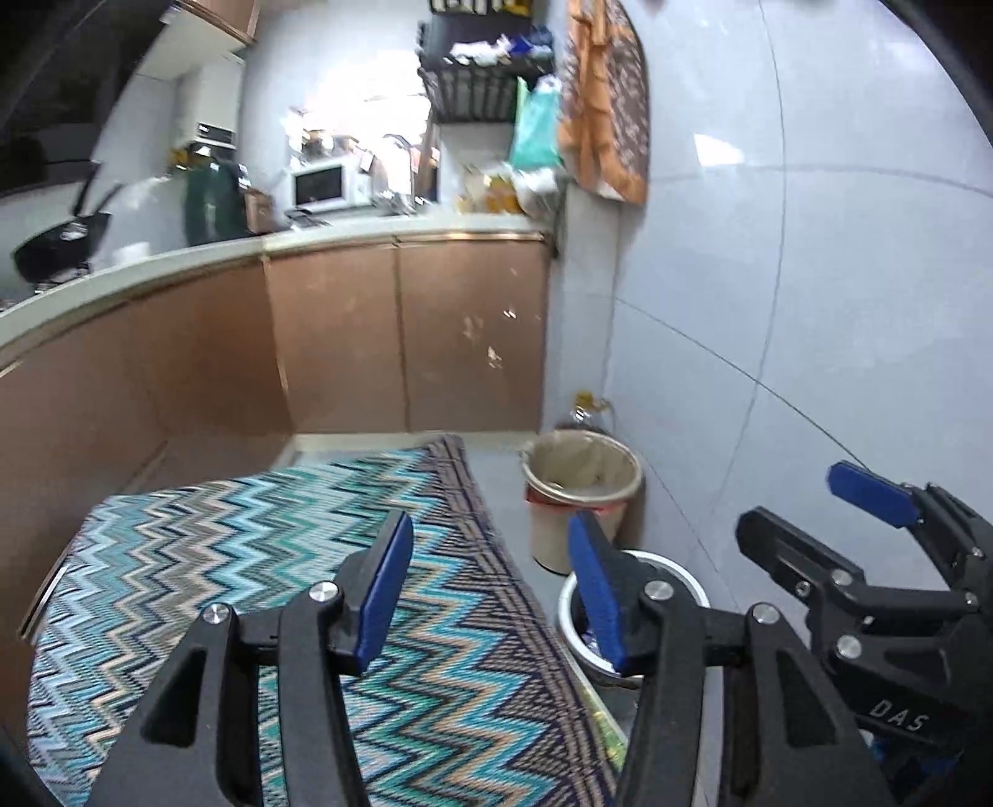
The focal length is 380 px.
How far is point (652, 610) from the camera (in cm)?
7.0
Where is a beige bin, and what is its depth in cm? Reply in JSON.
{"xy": [570, 469], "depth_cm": 95.2}
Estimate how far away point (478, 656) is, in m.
0.253
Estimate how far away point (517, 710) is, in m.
0.210
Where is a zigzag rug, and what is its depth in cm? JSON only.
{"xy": [470, 710], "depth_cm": 21.1}
